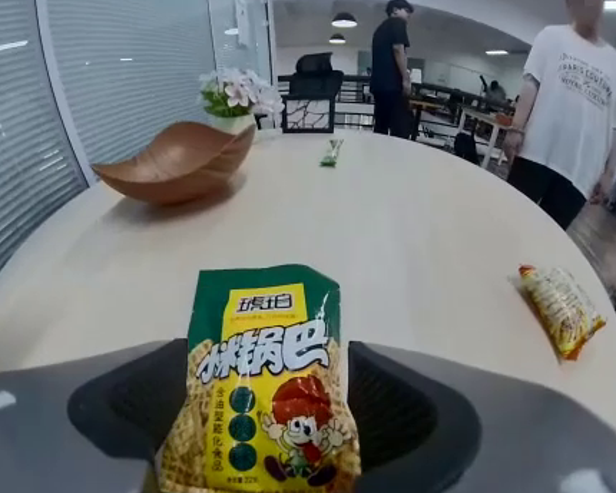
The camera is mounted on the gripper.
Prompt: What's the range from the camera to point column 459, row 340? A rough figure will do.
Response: Around 0.14 meters

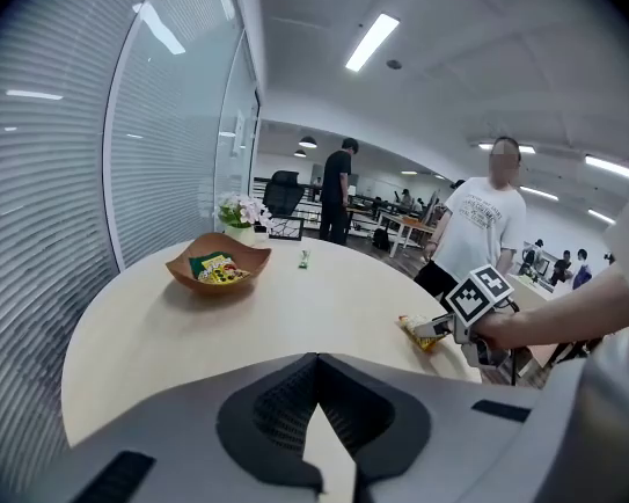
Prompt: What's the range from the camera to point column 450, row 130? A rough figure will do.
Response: Around 3.11 meters

